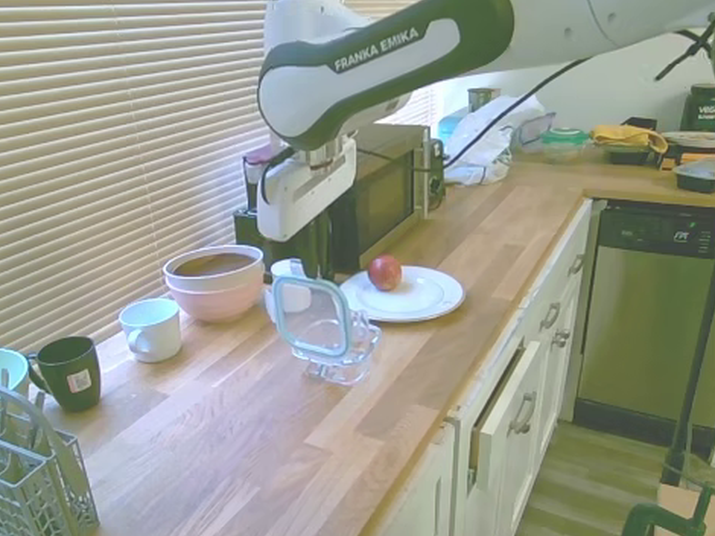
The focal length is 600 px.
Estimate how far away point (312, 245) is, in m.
0.793
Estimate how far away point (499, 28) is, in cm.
43.6
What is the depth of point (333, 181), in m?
0.782
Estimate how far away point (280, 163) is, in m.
0.685
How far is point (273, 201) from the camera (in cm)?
68.3
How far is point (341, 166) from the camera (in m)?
0.791
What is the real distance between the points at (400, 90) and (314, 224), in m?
0.301
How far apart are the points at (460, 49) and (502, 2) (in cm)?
4.1
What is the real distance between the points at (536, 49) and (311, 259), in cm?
42.2
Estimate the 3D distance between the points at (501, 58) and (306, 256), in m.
0.407
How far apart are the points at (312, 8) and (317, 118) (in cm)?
15.2
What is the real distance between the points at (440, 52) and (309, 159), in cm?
26.3
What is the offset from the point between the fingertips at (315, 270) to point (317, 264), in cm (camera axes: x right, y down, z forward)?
0.2, -0.7, -2.3
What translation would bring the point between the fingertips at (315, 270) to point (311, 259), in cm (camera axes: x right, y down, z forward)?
-0.6, -1.3, -2.3
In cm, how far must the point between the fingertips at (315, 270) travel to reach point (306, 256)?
3.1
